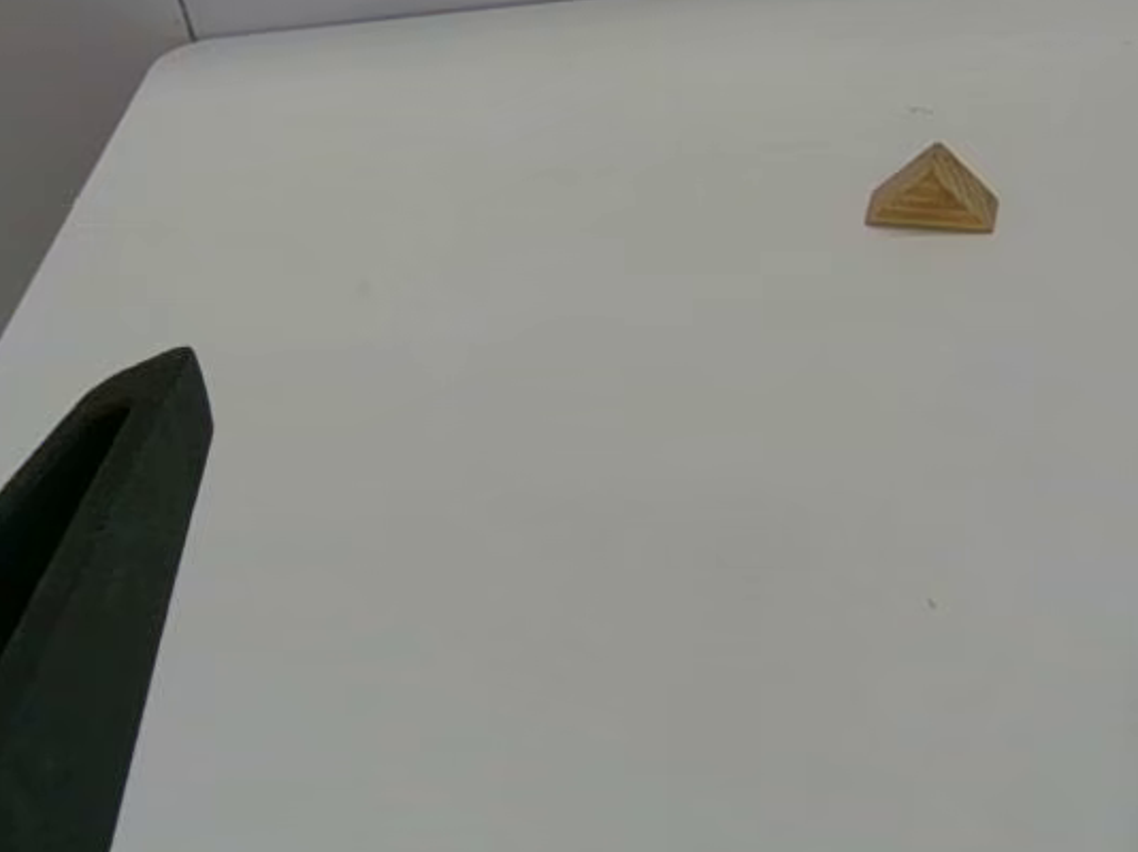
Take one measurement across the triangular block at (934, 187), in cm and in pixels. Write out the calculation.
Physical size ≈ 4.1 cm
Edges: (881, 184), (991, 191)
Size in the image = sqrt((991 - 881)^2 + (191 - 184)^2) = 110 px
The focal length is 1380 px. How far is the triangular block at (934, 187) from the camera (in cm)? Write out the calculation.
Distance from the camera = focal length * physical size / size in the image = 1380 * 4.1 / 110 = 51.4 cm
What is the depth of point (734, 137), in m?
0.589
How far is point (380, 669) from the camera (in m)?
0.379
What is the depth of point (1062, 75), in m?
0.606
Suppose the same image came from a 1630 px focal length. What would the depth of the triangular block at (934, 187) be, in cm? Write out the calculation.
Distance from the camera = focal length * physical size / size in the image = 1630 * 4.1 / 110 = 60.8 cm
